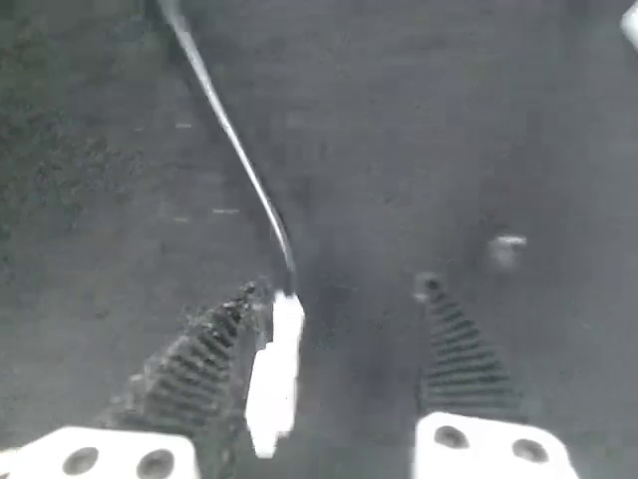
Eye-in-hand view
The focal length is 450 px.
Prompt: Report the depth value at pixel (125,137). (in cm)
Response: 13.9

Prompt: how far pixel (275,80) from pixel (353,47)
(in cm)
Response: 2.7

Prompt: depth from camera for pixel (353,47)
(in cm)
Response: 14.5

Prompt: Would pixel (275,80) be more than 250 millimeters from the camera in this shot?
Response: No

